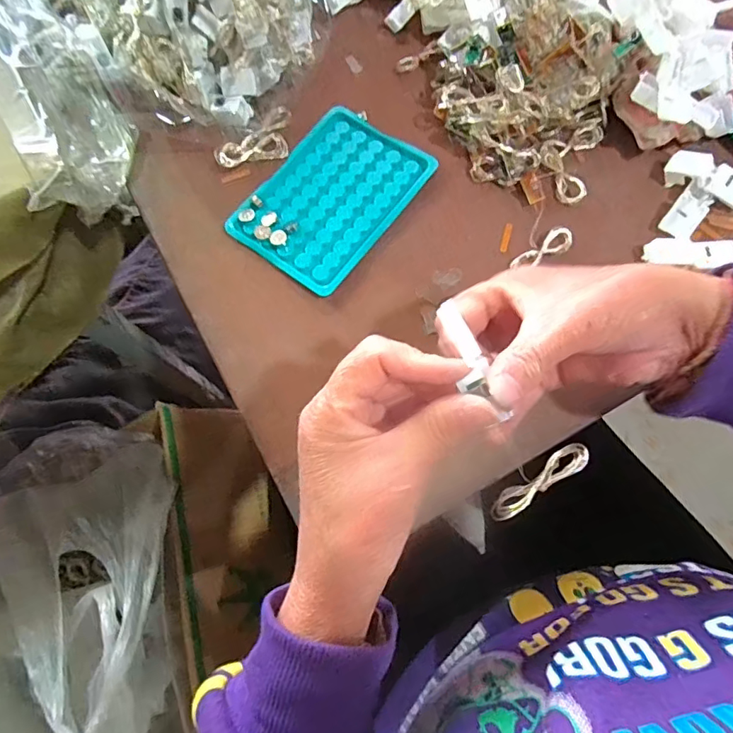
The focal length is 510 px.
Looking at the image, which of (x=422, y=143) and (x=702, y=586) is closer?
(x=702, y=586)

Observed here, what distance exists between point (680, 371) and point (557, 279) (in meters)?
0.07

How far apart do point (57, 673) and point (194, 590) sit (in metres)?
0.15

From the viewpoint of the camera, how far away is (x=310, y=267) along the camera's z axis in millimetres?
346

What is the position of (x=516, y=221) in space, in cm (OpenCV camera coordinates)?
(10.2, -9.9, 34.9)

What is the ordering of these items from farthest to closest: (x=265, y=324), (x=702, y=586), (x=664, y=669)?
1. (x=265, y=324)
2. (x=702, y=586)
3. (x=664, y=669)

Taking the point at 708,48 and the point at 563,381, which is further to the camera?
the point at 708,48

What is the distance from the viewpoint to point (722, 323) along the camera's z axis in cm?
21.9

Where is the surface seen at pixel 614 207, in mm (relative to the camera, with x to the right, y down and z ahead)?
(170, -109, 350)

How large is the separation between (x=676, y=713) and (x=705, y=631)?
46 millimetres

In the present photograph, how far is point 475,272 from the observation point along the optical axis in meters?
0.34

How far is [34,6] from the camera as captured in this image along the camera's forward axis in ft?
1.30

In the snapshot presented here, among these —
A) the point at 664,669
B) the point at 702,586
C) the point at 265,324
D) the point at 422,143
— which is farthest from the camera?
the point at 422,143

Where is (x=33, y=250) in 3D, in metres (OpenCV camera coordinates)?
(-0.241, -0.084, 0.370)

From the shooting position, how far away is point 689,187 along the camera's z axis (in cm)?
34.0

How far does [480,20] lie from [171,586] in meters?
0.55

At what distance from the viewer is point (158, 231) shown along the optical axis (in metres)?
0.37

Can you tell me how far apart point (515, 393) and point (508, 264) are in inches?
6.05

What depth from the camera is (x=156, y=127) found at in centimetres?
39.3

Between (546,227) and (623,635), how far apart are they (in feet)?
0.79

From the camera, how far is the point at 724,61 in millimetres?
345

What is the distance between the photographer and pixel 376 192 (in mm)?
363

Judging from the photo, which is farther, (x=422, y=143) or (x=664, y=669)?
(x=422, y=143)
